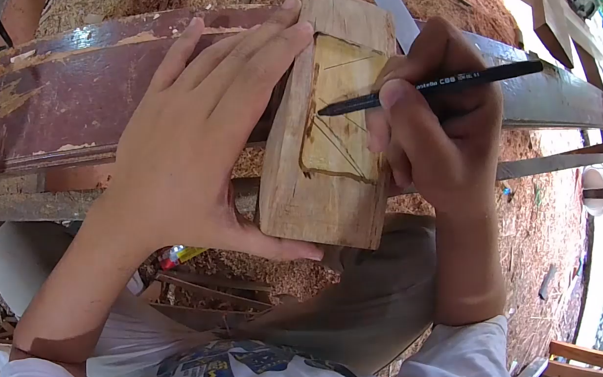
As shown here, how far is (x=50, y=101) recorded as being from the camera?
168mm

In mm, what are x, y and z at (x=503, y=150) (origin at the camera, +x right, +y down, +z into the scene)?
(819, -135, 997)

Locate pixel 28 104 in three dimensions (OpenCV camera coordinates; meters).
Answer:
(-0.216, -0.069, 0.161)

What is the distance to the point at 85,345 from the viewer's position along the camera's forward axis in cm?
22.2

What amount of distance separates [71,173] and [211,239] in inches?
8.71

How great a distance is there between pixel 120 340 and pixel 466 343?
0.427 metres

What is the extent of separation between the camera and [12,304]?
226 millimetres

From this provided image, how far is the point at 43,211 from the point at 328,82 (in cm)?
27.6

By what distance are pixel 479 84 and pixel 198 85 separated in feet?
0.523

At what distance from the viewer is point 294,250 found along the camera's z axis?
0.185 metres

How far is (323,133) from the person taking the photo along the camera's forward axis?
180mm

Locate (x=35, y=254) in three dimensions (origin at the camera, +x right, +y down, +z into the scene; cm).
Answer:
(-30.3, 8.4, 24.1)

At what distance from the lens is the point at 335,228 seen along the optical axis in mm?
177

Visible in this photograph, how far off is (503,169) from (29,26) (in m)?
0.718

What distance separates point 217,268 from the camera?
30.42 inches

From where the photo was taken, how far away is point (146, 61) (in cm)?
19.5

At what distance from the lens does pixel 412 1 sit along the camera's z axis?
0.775 metres
